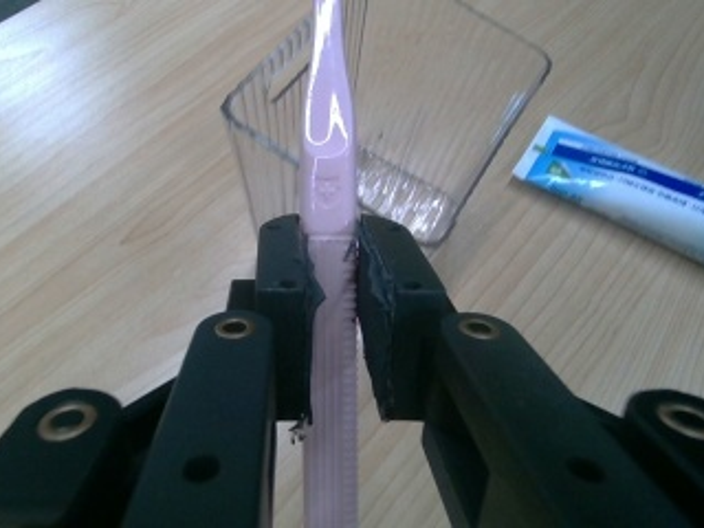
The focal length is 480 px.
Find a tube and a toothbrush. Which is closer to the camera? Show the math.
Tube: pixel (645, 203), depth ~ 26.6 cm
Toothbrush: pixel (326, 207), depth ~ 9.9 cm
Comparison: 9.9 < 26.6
Closer: toothbrush
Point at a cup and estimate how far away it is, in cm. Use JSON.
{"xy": [447, 122], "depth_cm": 24.9}
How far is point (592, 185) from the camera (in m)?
0.275
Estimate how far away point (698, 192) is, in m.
0.260
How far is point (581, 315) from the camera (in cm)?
25.9
